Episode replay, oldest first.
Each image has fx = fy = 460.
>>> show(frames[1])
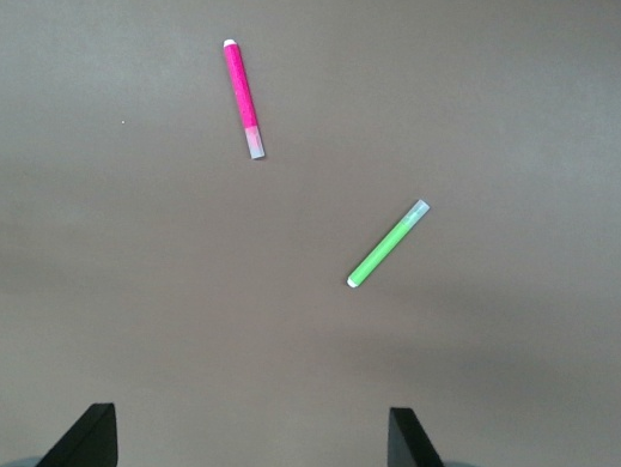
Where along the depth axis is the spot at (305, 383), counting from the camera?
60.0 cm

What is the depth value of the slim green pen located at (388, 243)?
55.3 cm

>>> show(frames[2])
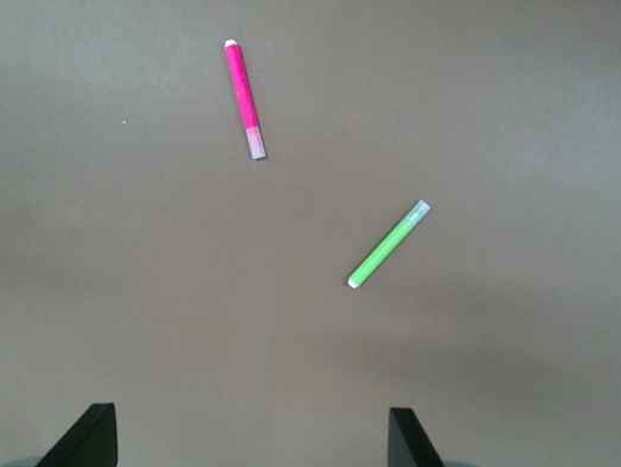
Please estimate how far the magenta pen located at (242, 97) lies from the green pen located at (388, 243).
23.9 cm

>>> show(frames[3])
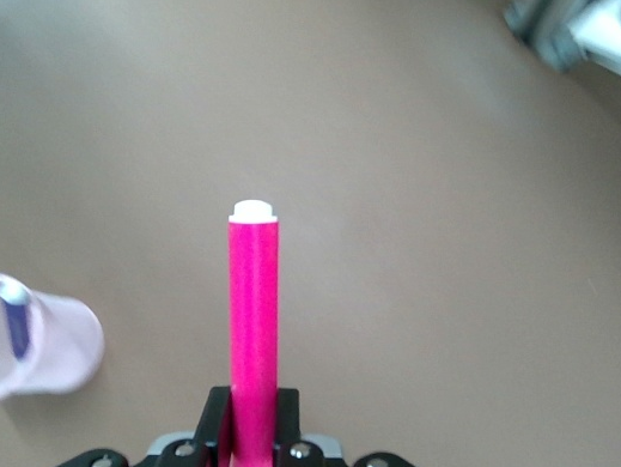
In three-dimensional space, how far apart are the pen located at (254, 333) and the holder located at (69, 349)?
30.6 cm

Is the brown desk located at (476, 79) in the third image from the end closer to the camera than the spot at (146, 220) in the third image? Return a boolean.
false

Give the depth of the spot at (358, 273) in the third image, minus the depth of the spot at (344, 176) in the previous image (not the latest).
-14.2 cm

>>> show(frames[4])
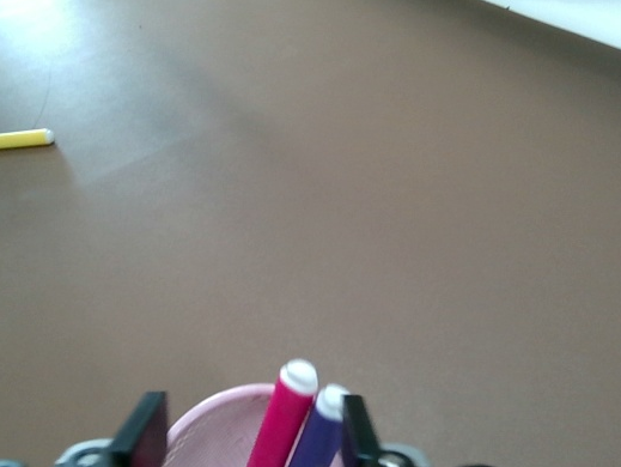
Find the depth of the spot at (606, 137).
43.6 cm

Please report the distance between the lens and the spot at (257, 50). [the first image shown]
52.5 cm

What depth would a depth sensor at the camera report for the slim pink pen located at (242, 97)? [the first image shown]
52.7 cm

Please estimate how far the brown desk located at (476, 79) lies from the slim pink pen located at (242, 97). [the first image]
26.4 cm

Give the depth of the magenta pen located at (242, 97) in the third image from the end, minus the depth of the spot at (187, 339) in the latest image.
20.8 cm

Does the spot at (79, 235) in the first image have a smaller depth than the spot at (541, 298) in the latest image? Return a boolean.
false

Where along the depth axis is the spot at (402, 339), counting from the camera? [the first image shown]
58.8 cm

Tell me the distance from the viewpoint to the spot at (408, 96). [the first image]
53.4 cm

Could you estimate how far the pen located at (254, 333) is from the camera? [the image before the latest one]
13.6 cm

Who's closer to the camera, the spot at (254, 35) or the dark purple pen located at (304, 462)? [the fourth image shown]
the dark purple pen located at (304, 462)

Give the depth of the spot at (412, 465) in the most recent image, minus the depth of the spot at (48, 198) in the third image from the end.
-44.4 cm

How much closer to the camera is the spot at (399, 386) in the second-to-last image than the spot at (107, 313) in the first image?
20.2 cm

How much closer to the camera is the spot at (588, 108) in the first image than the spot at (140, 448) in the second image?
8.4 cm

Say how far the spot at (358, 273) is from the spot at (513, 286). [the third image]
13.1 cm

